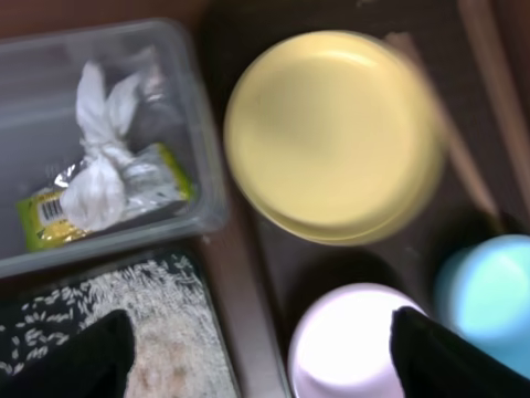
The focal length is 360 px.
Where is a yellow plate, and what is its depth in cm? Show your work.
Location: (334, 138)
Edge pixels: (309, 33), (353, 244)
Size in the image = √((353 − 309)² + (244 − 33)²) = 216 px
Actual size ≈ 19.0 cm
Distance from the camera = focal length × actual size ÷ size in the image = 360 × 19.0 ÷ 216 = 31.7 cm
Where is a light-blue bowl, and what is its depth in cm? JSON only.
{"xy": [517, 303], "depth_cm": 32.8}
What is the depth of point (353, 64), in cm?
33.0
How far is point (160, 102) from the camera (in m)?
0.310
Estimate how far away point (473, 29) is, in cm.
35.0
